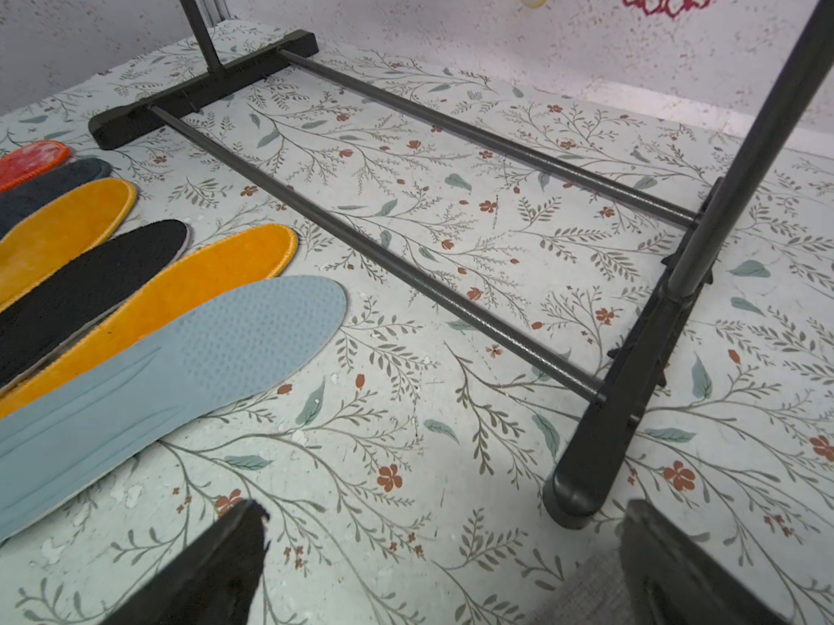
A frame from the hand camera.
Query: How far is the yellow-edged beige insole @ (249, 257) in front of your fingers, counting only the direction they point?
(1) 245 mm
(2) 455 mm
Result: 1
Query: Can you see if the yellow-edged beige insole @ (249, 257) is left of the fingertips?
(1) Yes
(2) No
Result: 1
